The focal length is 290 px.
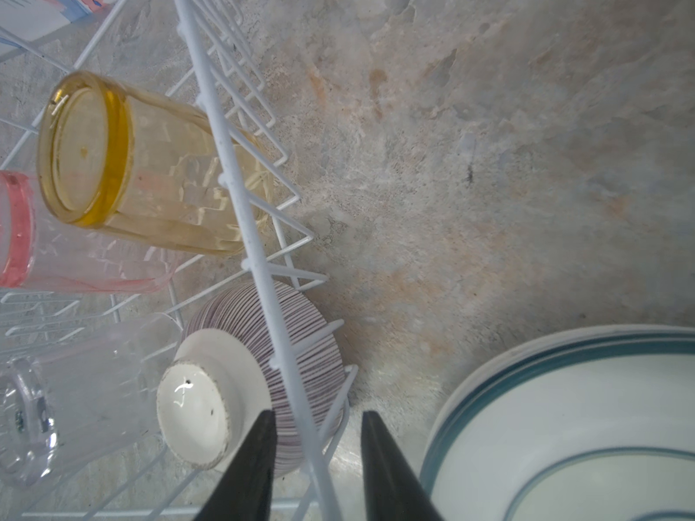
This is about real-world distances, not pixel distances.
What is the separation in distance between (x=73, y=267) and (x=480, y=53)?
0.852 ft

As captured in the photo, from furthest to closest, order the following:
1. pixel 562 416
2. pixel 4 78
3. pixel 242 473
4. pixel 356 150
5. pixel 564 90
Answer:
1. pixel 4 78
2. pixel 356 150
3. pixel 564 90
4. pixel 562 416
5. pixel 242 473

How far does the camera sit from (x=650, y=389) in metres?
0.112

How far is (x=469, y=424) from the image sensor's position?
0.128m

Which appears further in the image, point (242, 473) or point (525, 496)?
point (525, 496)

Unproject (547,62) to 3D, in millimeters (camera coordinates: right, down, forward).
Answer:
(97, -91, 154)

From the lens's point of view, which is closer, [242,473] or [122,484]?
[242,473]

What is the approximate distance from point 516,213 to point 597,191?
0.105ft

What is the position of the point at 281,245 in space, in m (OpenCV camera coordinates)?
(-0.050, -0.011, 0.211)

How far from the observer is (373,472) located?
0.250 feet

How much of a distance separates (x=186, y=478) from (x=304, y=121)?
0.962ft

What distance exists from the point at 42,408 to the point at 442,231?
0.773ft

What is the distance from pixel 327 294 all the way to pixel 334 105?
0.119 meters

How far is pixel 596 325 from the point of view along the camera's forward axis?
0.147m

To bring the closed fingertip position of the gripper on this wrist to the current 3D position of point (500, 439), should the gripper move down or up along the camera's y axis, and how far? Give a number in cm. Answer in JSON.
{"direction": "down", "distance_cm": 2.0}

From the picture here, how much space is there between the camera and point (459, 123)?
0.169m

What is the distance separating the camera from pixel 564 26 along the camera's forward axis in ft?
0.500

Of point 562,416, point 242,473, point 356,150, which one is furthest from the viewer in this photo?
point 356,150

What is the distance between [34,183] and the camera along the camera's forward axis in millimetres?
143

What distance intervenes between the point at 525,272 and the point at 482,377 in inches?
2.22

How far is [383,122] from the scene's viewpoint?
18.4cm

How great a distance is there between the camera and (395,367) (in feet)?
0.595

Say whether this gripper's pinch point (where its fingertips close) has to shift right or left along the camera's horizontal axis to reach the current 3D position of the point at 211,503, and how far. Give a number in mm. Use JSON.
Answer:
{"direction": "left", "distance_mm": 17}

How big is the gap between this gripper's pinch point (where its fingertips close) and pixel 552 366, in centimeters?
9.1

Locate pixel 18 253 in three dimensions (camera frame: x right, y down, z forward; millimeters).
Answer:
(-178, -4, 140)

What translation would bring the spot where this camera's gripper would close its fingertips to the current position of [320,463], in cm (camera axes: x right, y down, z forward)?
(0.3, 0.1, -1.5)

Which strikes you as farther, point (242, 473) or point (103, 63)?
point (103, 63)
